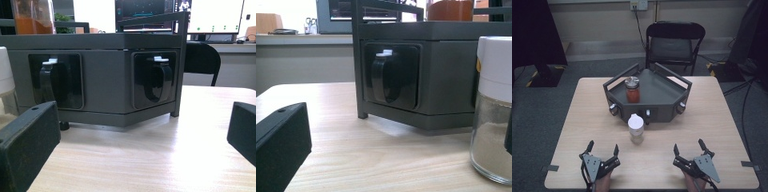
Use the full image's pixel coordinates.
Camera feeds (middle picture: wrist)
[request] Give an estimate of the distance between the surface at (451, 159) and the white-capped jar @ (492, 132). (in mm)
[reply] 50 millimeters.
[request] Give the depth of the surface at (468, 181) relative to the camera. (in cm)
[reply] 16.0 centimeters.
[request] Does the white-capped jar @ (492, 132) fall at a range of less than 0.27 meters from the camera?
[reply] Yes.
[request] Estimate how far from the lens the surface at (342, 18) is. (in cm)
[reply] 180.8 centimeters.
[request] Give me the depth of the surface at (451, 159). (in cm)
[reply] 18.8 centimeters.
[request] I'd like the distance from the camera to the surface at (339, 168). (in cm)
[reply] 17.5 centimeters.
